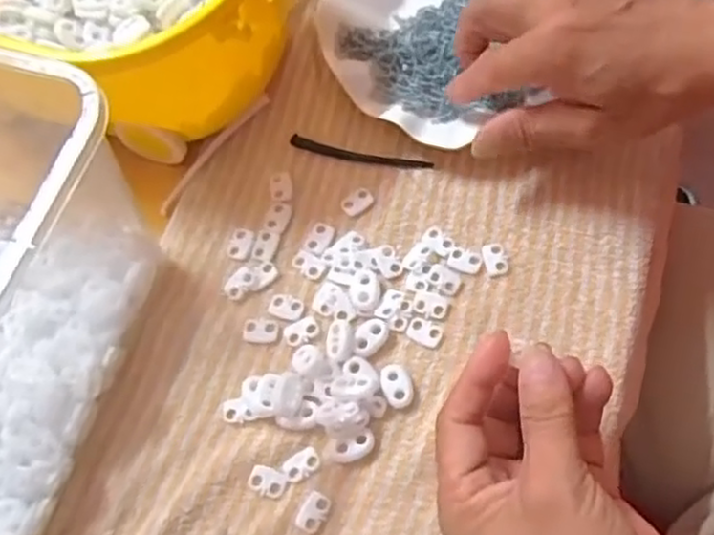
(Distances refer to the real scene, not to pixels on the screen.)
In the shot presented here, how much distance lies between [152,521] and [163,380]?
0.070m

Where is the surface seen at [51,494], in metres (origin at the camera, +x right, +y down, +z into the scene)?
(-0.139, 0.106, 0.346)

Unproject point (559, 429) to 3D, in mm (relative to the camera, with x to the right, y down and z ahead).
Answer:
(80, 64, 266)

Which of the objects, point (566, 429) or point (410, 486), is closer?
point (566, 429)

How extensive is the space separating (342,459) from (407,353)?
64 mm

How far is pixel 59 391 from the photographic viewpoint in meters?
0.356

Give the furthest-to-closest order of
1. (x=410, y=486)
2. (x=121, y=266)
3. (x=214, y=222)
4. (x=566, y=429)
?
(x=214, y=222) → (x=121, y=266) → (x=410, y=486) → (x=566, y=429)

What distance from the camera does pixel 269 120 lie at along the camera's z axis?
0.436m

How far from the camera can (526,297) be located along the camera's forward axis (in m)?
0.371

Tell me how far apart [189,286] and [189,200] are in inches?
2.19

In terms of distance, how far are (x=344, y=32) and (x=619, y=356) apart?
0.249m

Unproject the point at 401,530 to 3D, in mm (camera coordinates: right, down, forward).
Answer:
(23, 127, 337)

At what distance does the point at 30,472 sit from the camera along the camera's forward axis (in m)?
0.346

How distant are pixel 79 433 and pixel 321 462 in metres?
0.116

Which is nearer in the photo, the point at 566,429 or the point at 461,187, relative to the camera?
the point at 566,429

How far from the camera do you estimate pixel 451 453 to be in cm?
28.7

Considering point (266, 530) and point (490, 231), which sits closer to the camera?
point (266, 530)

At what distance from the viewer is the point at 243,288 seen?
39.5 cm

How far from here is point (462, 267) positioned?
381mm

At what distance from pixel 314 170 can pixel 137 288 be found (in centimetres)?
11.9

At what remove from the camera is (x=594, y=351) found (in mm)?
355

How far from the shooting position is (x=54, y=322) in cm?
37.2

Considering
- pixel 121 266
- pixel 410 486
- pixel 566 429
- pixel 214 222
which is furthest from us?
pixel 214 222
